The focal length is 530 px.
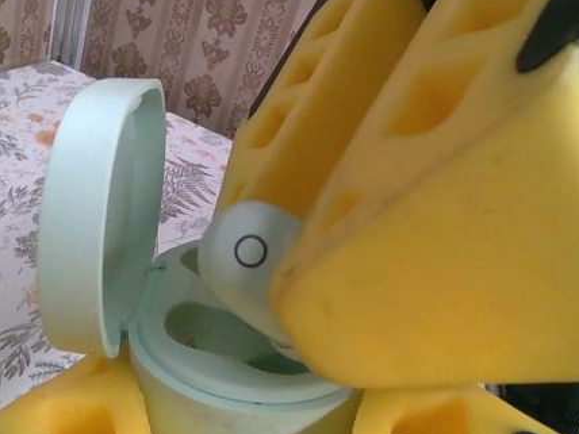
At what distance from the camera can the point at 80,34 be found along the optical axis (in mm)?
839

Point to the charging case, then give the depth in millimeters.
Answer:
(237, 421), 68 millimeters

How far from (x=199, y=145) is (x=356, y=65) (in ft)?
2.174

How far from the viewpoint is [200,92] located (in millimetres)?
832

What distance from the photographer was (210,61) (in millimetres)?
805

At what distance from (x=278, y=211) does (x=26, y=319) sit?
0.371 meters

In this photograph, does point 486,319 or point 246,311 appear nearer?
point 486,319

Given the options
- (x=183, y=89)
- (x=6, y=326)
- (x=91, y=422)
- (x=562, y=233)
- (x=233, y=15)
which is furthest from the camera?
(x=183, y=89)

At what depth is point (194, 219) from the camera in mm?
571

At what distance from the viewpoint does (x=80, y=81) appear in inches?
30.29

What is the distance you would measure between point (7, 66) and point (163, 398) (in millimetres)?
850

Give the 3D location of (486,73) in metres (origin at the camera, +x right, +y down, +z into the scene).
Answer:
(0.018, -0.013, 0.050)

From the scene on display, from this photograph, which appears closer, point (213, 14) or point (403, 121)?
point (403, 121)

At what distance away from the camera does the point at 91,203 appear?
2.33 inches

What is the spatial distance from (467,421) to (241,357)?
0.105 ft

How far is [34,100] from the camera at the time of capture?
670 millimetres

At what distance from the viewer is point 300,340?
60 mm

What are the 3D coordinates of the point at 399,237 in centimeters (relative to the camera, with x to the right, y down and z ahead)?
(1.0, 0.2, 5.0)
